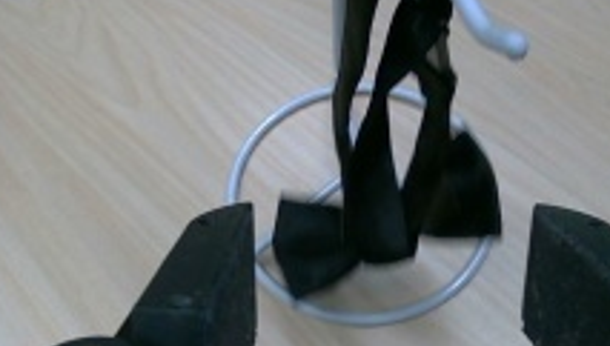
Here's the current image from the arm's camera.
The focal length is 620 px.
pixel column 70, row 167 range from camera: 13.5 in
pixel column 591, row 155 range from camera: 12.8 in
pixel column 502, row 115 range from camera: 13.4 in
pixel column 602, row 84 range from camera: 13.7 in
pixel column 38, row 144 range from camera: 13.8 in
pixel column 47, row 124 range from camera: 14.1 in
